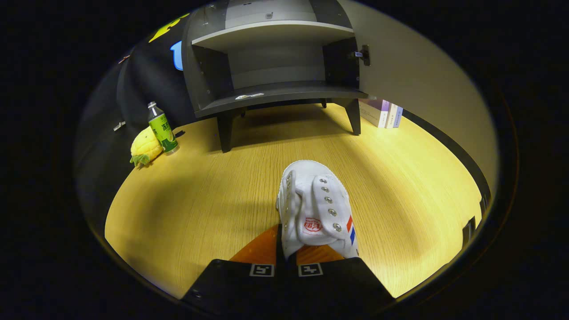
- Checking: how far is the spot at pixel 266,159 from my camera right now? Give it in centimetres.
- 28.0 cm
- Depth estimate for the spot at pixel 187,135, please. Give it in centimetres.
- 43.7 cm
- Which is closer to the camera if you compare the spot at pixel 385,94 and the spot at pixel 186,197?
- the spot at pixel 385,94
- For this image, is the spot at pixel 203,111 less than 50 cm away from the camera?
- yes
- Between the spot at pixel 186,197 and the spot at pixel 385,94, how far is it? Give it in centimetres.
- 40.9 cm
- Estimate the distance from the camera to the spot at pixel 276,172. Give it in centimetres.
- 25.2 cm
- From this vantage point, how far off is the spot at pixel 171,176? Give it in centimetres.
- 26.9 cm
